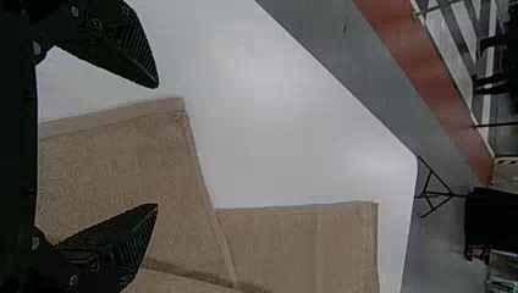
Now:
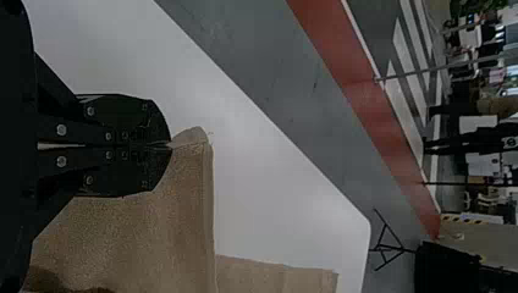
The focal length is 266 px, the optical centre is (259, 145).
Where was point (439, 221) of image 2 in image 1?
[492, 166]
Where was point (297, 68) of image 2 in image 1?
[324, 12]
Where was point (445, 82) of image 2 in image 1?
[500, 7]
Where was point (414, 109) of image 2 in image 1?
[462, 44]
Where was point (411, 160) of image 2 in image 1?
[458, 102]
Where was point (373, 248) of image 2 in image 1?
[418, 194]
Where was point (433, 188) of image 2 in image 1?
[485, 131]
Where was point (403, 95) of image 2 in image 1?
[448, 30]
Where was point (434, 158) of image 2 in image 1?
[486, 97]
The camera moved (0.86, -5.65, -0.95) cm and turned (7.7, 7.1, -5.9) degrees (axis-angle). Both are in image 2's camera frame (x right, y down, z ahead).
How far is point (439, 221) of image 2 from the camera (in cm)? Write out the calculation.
Same point in image 1: (492, 166)
Lens distortion: small
With the camera's turn undone = (492, 166) rotated by (-7.7, -7.1, 5.9) degrees = (439, 220)
Parallax in y = 220 − 221 = -1 px, too small to triangulate
Depth ≈ 586.2 cm
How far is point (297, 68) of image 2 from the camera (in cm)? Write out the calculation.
Same point in image 1: (324, 12)
Lens distortion: small
With the camera's turn undone = (324, 12) rotated by (-7.7, -7.1, 5.9) degrees = (298, 62)
Parallax in y = 62 − 68 = -6 px, too small to triangulate
Depth ≈ 200.7 cm
